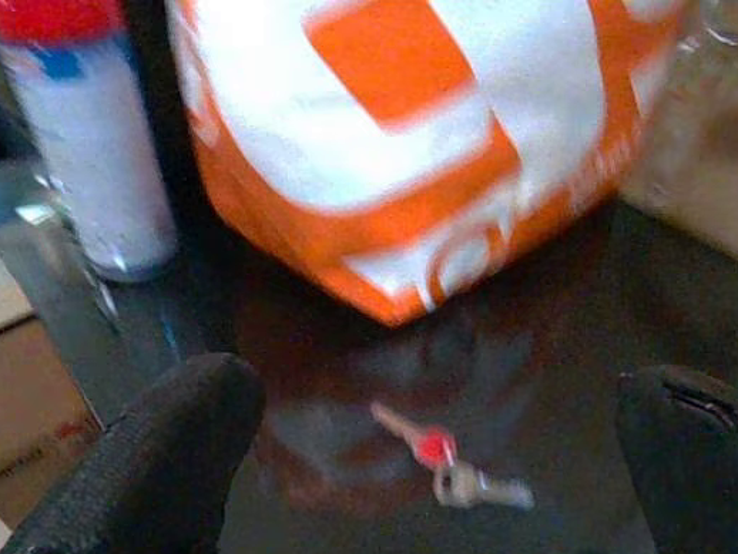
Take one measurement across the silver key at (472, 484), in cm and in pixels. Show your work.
Actual span ~ 4.7 cm
Opposite edges: (433, 484), (527, 486)
Span in the image = sqrt((527 - 433)**2 + (486 - 484)**2) = 94 px
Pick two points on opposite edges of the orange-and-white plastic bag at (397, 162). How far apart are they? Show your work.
Actual span ~ 28.8 cm
Opposite edges: (198, 162), (627, 162)
Span in the image = 627 - 198 = 429 px
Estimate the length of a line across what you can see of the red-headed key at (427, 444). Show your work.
Actual span ~ 4.9 cm
Opposite edges: (375, 418), (457, 459)
Span in the image = sqrt((457 - 375)**2 + (459 - 418)**2) = 92 px
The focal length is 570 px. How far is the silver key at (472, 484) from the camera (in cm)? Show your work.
Depth = focal length * actual span / span in the image = 570 * 4.7 / 94 = 28.5 cm
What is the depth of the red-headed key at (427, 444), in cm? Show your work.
Depth = focal length * actual span / span in the image = 570 * 4.9 / 92 = 30.4 cm
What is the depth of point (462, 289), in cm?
37.9
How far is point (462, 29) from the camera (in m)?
0.25
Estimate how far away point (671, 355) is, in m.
0.35
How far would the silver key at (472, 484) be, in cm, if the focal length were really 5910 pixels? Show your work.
Depth = focal length * actual span / span in the image = 5910 * 4.7 / 94 = 295.5 cm
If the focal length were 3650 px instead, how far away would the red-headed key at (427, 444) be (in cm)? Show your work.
Depth = focal length * actual span / span in the image = 3650 * 4.9 / 92 = 194.4 cm
